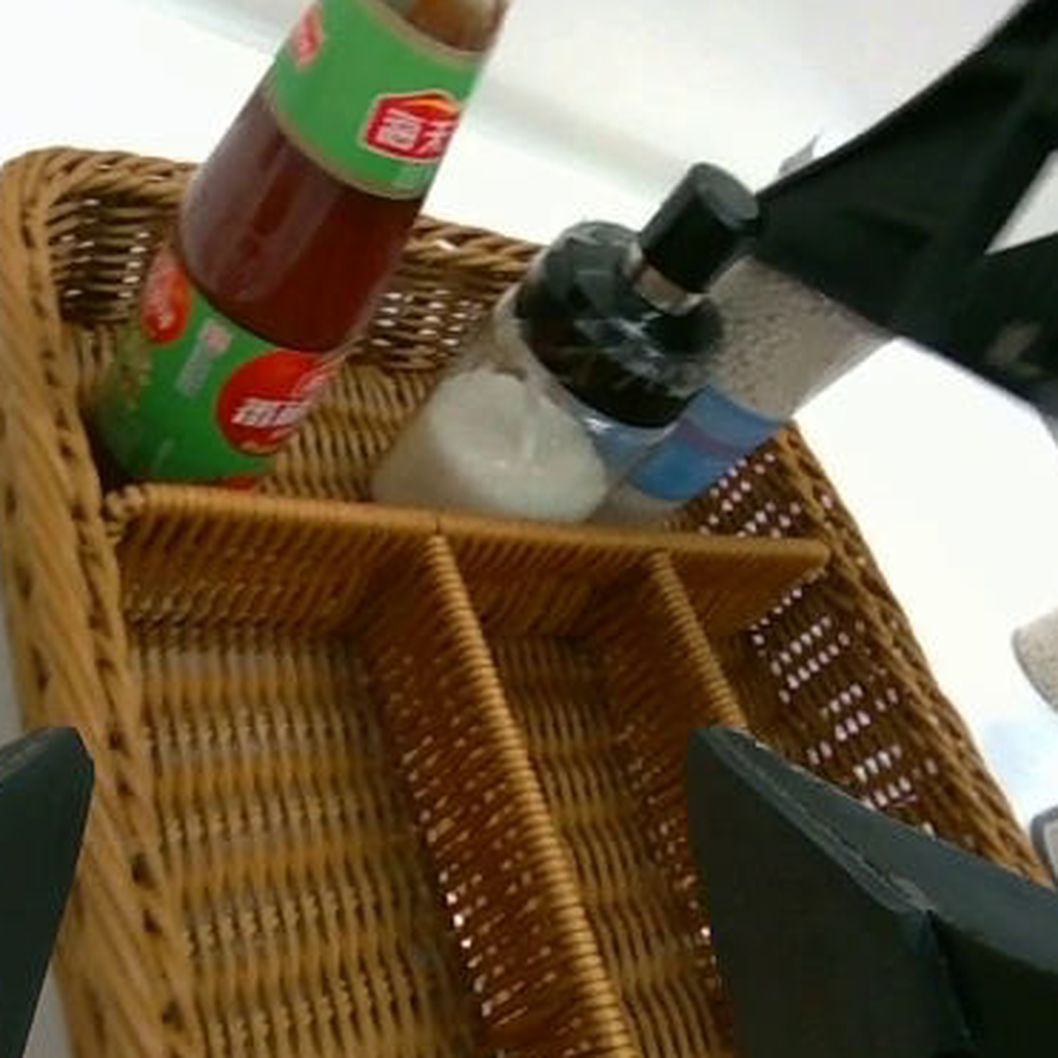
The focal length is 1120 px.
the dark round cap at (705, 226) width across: 2.9 centimetres.
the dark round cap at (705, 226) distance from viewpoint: 27.7 centimetres.
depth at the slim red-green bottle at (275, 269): 24.6 centimetres.
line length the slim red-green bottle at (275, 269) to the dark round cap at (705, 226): 11.0 centimetres.
